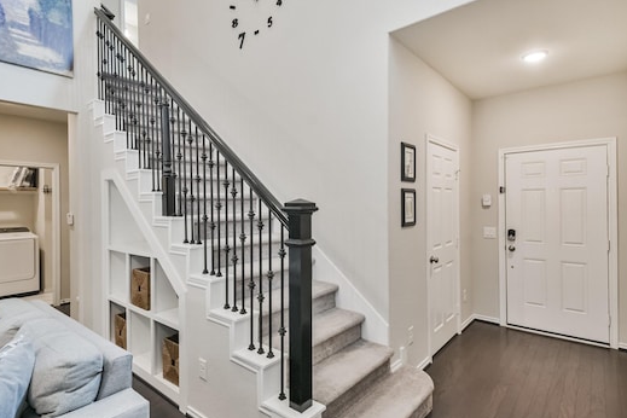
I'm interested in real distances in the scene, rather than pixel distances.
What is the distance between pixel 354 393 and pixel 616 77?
3802 millimetres

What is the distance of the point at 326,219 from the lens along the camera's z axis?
124 inches

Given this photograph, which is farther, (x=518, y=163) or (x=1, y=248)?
(x=1, y=248)

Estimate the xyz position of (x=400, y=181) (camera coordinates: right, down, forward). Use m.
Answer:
(0.70, -0.22, 2.86)

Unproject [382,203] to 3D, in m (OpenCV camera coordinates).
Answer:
(0.53, -0.04, 2.75)

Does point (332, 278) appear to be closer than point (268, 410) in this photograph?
No

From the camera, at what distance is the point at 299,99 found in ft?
10.8

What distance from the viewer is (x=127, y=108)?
3629 mm

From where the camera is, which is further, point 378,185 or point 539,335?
point 539,335

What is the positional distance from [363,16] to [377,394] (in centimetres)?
281

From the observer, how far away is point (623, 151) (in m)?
3.45

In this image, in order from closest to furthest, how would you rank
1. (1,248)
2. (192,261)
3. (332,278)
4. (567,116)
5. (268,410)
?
(268,410) → (192,261) → (332,278) → (567,116) → (1,248)

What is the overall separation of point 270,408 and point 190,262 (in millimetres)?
1072

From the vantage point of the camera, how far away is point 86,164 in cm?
384

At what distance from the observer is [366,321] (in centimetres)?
286

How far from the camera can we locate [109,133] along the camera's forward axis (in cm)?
344

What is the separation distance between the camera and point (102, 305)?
364cm

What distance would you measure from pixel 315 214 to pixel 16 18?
3.52 meters

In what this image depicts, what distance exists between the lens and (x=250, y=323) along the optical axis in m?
2.23

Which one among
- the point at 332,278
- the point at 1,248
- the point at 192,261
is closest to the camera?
the point at 192,261

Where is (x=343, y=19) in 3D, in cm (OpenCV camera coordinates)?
(25, -158, 295)

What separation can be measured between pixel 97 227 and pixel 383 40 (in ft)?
11.0

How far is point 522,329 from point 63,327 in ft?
14.1
